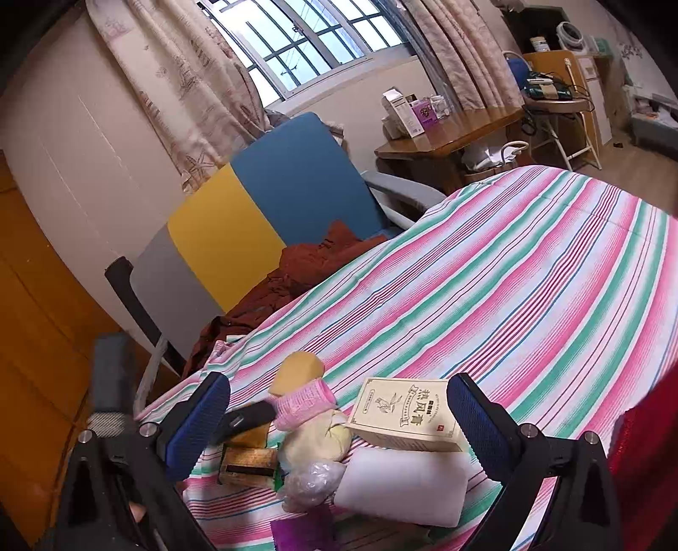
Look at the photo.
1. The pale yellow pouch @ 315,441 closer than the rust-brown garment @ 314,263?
Yes.
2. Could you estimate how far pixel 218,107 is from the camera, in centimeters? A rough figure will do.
76 centimeters.
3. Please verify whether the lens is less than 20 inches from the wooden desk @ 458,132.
No.
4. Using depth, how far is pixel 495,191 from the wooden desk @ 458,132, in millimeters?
They're about 514 millimeters apart.
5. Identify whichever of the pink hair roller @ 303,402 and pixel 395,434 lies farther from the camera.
The pink hair roller @ 303,402 is farther.
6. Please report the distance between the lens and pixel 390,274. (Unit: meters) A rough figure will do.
0.42 meters, roughly.
